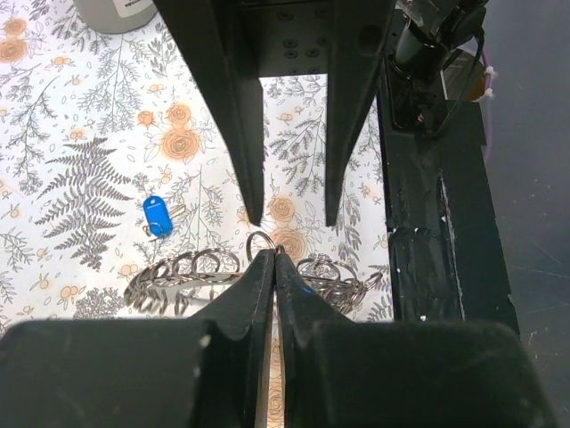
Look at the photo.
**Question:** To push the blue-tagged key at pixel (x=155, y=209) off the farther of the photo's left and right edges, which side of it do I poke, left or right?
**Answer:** left

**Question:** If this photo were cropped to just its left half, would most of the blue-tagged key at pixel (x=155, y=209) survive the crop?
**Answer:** yes

